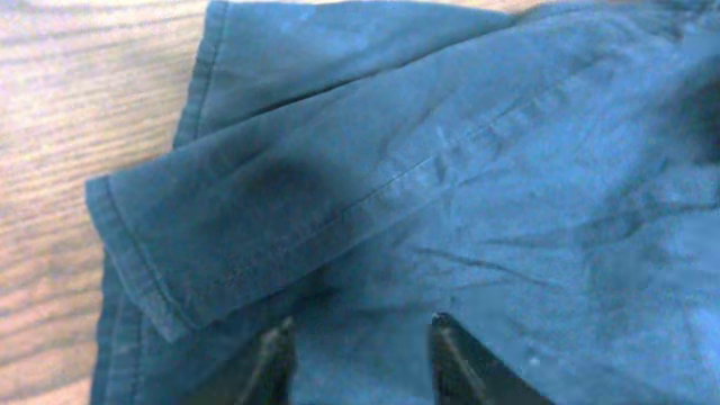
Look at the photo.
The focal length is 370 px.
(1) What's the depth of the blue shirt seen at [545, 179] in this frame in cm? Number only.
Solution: 19.8
